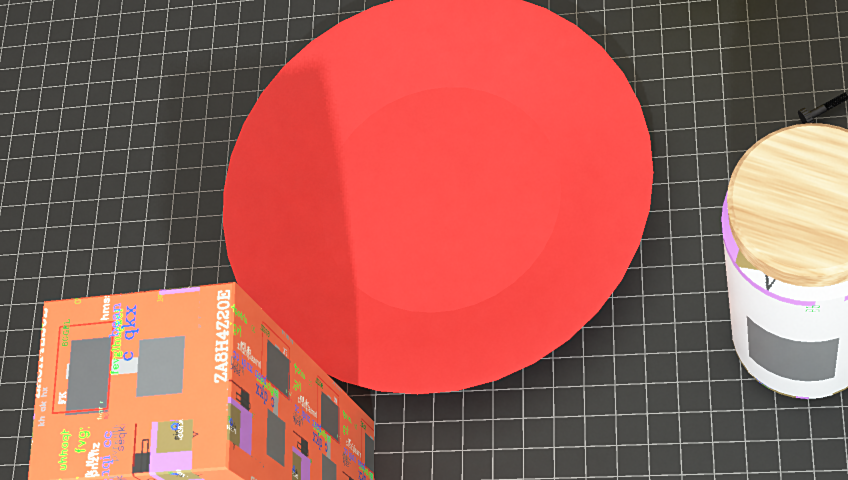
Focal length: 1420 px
Input: Tell me the distance between the camera and the plate at (438, 192). Give it in meters. No need to be exact. Tell me briefly.
Output: Roughly 0.69 m.
Input: Estimate the distance from the camera to pixel (343, 371). Give it in meters. No need to be exact. Tell me briefly.
Output: Around 0.65 m.
Input: What's the range from the camera to pixel (215, 274), in meters? No need to be exact. Tell me briefly.
Output: The camera is 0.71 m from pixel (215, 274).
Input: am i right that pixel (403, 7) is further from camera than pixel (253, 429)
(yes/no)
Output: yes
Input: The bolt at (821, 109) — depth, in meters? No need to be exact. Tell me briefly.
Output: 0.66 m or so.
Input: For this image, is pixel (806, 446) less than 1.2 m away from the camera? (yes/no)
Output: yes
Input: please estimate depth for pixel (642, 165)
Give it in meters. No need to be exact. Tell me briefly.
Output: I'd estimate 0.65 m.
Input: Guess how far pixel (584, 71) is from the lens. Give it in meters. No need to be exact. Tell me briefly.
Output: It's about 0.68 m away.
